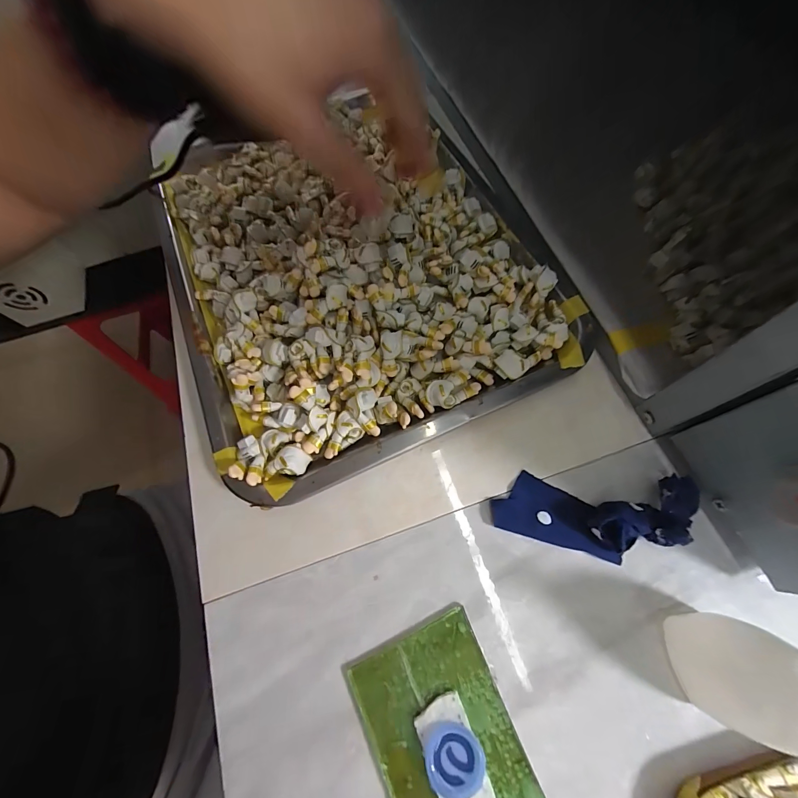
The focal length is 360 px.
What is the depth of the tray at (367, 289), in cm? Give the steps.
Opposite edges: (215, 468), (581, 297)
Physical size ≈ 30.8 cm
Apparent size = sqrt((581 - 215)^2 + (468 - 297)^2) = 404 px
Distance from the camera = focal length * physical size / apparent size = 360 * 30.8 / 404 = 27.4 cm
